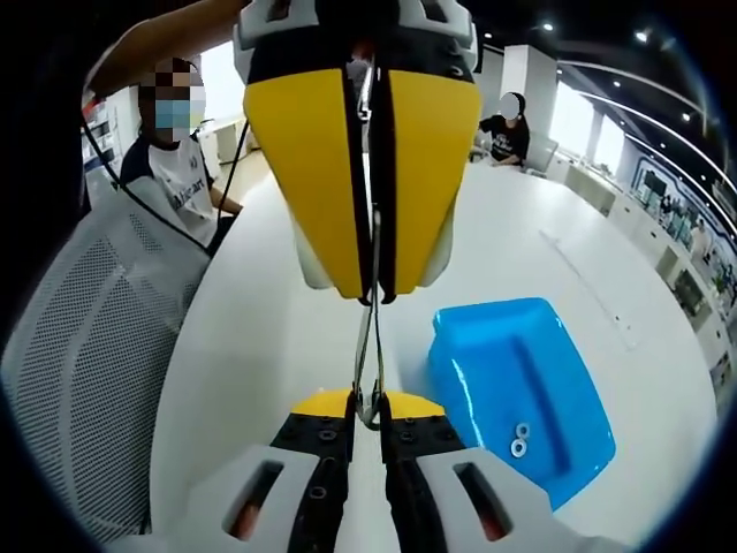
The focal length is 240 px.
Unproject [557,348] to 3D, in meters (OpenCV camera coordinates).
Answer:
(0.164, 0.059, 0.162)

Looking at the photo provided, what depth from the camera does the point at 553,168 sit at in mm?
2096

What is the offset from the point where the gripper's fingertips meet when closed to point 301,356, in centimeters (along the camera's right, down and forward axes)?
(-6.4, 0.2, 7.1)

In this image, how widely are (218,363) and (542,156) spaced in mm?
2559

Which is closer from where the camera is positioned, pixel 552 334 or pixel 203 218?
pixel 552 334

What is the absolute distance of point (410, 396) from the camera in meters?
0.10

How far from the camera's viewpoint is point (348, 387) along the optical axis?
179mm

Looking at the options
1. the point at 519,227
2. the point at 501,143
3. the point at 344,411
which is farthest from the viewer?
the point at 501,143

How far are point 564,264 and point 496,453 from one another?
34.2 centimetres

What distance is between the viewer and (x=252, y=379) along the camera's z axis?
0.17 metres

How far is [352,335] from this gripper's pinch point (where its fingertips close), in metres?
0.09

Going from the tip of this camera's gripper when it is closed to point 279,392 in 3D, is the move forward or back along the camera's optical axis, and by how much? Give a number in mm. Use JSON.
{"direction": "forward", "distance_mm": 45}

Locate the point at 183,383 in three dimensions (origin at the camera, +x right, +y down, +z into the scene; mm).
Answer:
(-170, 92, 159)

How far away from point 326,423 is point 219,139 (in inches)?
169.69

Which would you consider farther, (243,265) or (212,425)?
(243,265)

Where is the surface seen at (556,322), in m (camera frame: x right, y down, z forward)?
(0.164, 0.036, 0.167)

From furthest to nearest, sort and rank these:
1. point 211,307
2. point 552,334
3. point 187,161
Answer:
point 187,161
point 211,307
point 552,334

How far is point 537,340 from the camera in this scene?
0.19m

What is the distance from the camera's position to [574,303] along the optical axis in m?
0.25

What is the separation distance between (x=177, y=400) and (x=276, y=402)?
0.327 ft

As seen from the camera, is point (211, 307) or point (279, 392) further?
point (211, 307)

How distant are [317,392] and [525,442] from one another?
6.97 inches

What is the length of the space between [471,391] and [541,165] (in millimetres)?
2418

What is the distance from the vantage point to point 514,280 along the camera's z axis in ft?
0.93

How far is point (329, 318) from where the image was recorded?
0.749 feet

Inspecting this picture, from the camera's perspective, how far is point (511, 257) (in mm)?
320

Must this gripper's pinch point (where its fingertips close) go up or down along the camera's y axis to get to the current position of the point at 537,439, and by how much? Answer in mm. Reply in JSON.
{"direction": "down", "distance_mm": 70}
